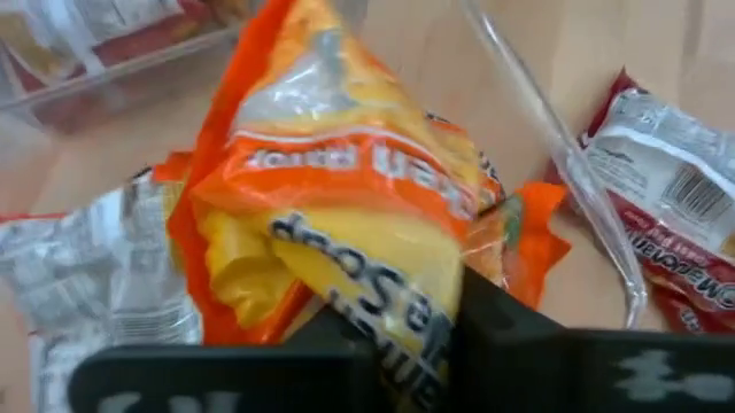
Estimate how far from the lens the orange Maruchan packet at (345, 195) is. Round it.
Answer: Its depth is about 7 cm.
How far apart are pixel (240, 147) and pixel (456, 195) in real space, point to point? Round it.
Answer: They're about 5 cm apart.
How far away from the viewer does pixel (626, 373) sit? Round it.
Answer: Roughly 3 cm from the viewpoint.
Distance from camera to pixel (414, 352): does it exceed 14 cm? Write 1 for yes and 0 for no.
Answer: 0
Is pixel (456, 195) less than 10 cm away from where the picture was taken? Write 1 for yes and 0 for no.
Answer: 1
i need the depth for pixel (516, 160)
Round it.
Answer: Pixel (516, 160) sits about 24 cm away.
